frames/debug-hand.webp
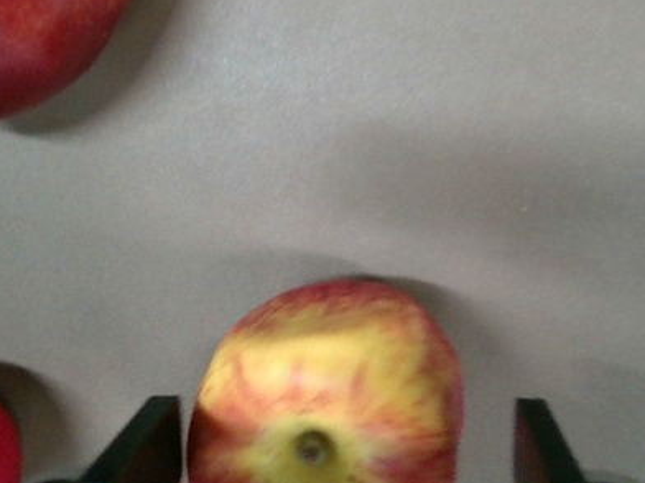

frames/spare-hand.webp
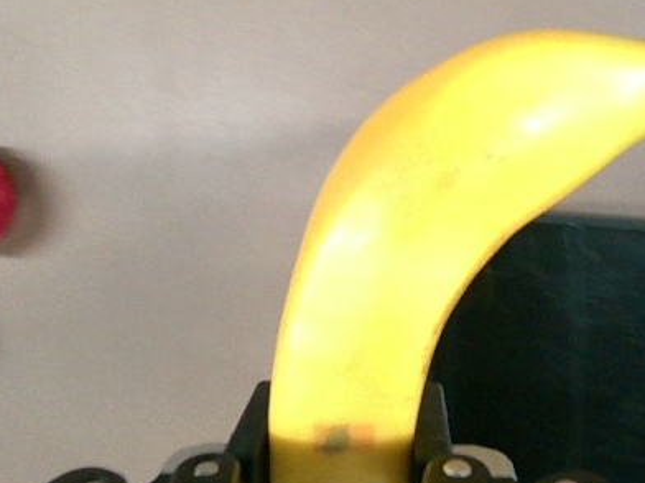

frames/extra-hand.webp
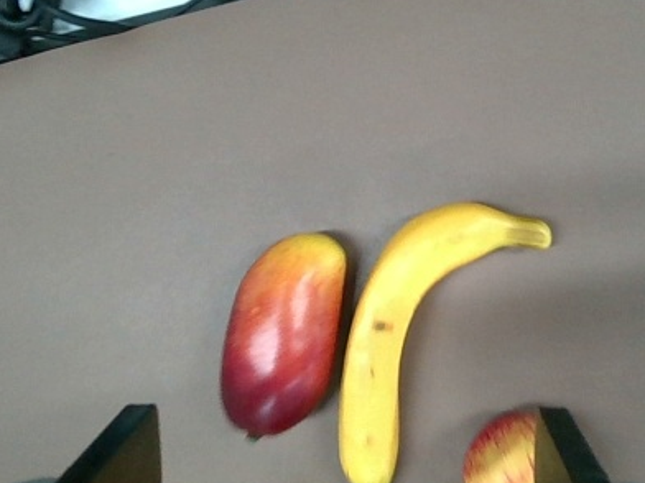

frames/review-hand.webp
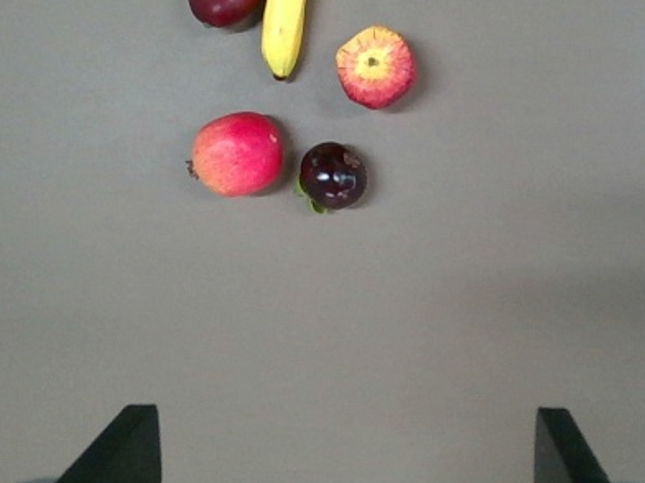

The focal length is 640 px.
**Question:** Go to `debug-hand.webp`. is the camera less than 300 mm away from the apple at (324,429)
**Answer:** yes

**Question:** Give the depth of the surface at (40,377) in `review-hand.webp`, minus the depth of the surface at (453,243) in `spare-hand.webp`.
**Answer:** 570 mm

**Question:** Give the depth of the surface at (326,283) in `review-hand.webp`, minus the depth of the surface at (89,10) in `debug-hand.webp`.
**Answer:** 456 mm

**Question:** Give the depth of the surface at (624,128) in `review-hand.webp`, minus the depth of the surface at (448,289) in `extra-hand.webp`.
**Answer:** 157 mm

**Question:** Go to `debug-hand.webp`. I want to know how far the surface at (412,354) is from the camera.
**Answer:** 149 mm

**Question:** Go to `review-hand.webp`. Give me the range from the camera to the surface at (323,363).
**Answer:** 636 mm

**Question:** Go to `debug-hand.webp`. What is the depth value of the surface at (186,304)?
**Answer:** 209 mm

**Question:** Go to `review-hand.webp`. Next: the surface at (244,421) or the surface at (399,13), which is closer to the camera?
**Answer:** the surface at (399,13)

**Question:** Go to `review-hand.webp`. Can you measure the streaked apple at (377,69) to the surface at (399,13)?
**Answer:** 84 mm

